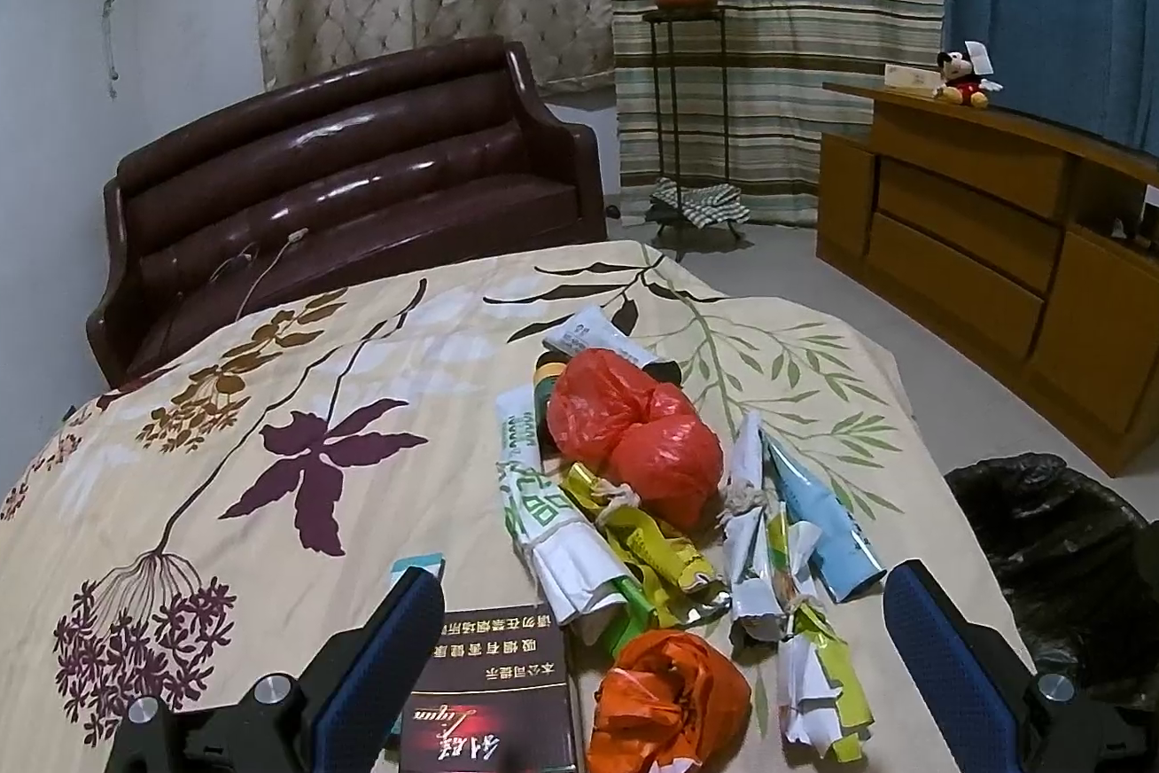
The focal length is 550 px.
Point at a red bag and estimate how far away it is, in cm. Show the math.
Pixel: (616, 420)
Edge pixels: (609, 479), (672, 385)
Apparent span = √((672 - 609)² + (479 - 385)²) = 113 px
Real span ≈ 4.7 cm
Distance from the camera = focal length × real span / apparent span = 550 × 4.7 / 113 = 22.9 cm
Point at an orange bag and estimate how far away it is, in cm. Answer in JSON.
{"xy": [670, 700], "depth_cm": 13.7}
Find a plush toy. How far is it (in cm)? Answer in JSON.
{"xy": [960, 72], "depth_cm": 114.7}
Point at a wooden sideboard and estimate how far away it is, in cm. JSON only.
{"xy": [975, 220], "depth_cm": 117.2}
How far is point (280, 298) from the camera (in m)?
1.30
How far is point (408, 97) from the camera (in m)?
1.73
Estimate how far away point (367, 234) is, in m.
1.55
